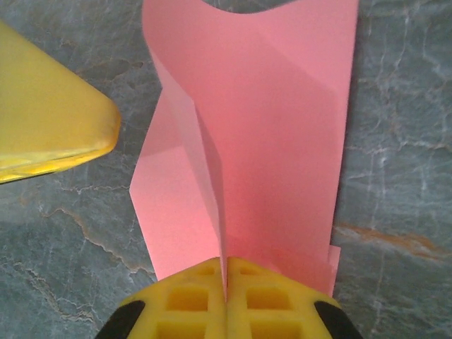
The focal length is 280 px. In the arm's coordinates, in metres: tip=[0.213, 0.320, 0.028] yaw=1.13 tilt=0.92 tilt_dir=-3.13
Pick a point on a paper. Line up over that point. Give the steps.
Paper: at (236, 179)
Going straight down, the gripper lands at: (247, 270)
Gap right in the image ~ -0.003 m
Gap up in the image ~ 0.035 m
Image right, in the arm's axes = (cos(yaw), sin(yaw)) = (cos(1.13), sin(1.13)) = (0.427, 0.904)
Image up, in the arm's axes = (-sin(yaw), cos(yaw)) = (-0.904, 0.427)
Move = gap right * image right + gap up * image up = -0.003 * (0.427, 0.904) + 0.035 * (-0.904, 0.427) = (-0.033, 0.012) m
Goal = tip + move = (0.213, 0.320) + (-0.033, 0.012) = (0.180, 0.332) m
Distance to move = sqrt((-0.033)**2 + 0.012**2) = 0.035 m
Lined up to begin with (within 0.02 m)? 0.035 >= 0.02, so no
